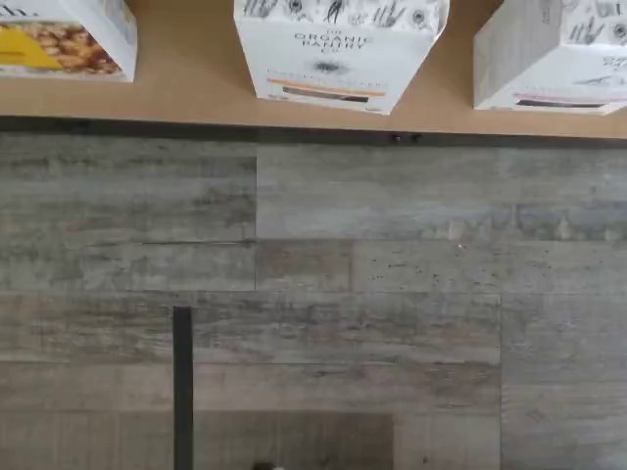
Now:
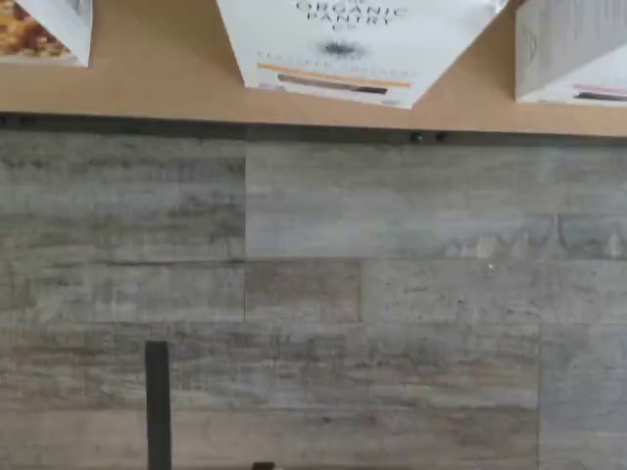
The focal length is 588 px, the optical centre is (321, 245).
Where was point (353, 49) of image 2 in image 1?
[337, 67]
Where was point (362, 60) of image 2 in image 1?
[345, 75]
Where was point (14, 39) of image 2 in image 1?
[81, 60]
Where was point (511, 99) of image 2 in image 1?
[471, 107]
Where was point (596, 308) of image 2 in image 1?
[548, 281]
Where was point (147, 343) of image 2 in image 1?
[174, 308]
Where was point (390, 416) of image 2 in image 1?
[376, 371]
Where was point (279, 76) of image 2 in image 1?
[284, 89]
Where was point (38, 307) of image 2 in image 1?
[85, 279]
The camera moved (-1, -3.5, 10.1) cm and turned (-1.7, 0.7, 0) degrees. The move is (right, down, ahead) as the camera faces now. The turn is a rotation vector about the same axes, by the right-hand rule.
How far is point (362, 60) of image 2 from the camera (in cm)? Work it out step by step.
In image 1: (345, 75)
Lens distortion: small
Without the rotation = (345, 75) rotated by (1.7, -0.7, 0) degrees = (338, 56)
Parallax in x = 338 - 362 = -24 px
Pixels from centre = 338 - 321 = 17 px
Depth = (focal length × move right - pixels from centre × move ahead) / parallax = (588 × (-1) - 17 × 10.1) / (-24) = (-588 - 171.7) / (-24) = -759.7 / (-24) = 31.7 cm
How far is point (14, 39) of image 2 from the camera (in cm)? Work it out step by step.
In image 1: (81, 60)
Lens distortion: small
Without the rotation = (81, 60) rotated by (1.7, -0.7, 0) degrees = (70, 40)
Parallax in x = 70 - 14 = 56 px
Pixels from centre = 70 - 321 = -251 px
Depth = (focal length × move right - pixels from centre × move ahead) / parallax = (588 × (-1) - (-251) × 10.1) / 56 = (-588 - (-2535.1)) / 56 = 1947.1 / 56 = 34.8 cm
